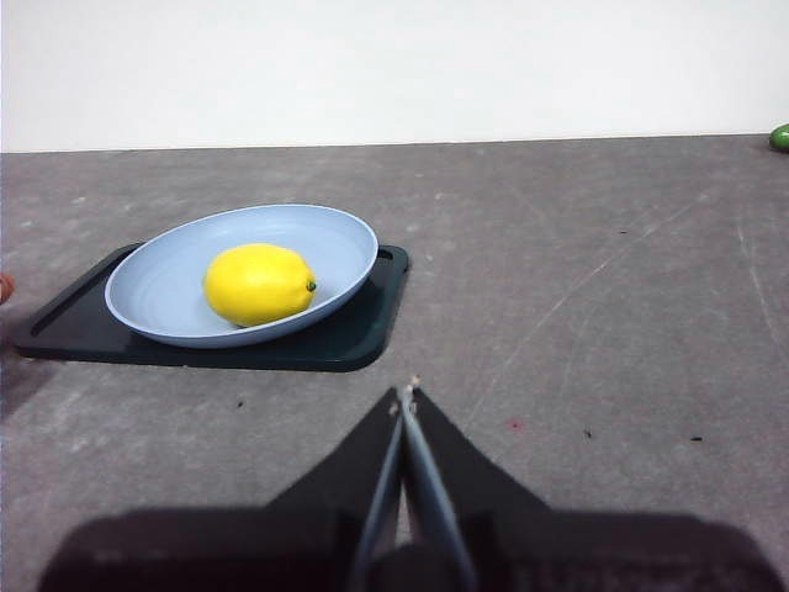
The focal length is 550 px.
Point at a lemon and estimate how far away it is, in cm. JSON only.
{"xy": [255, 283], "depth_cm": 35.0}
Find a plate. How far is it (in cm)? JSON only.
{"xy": [154, 296], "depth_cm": 41.8}
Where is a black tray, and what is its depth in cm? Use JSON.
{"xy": [75, 327], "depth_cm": 40.4}
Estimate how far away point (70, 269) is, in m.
0.496
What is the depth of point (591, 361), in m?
0.339
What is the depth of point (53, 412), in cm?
33.3
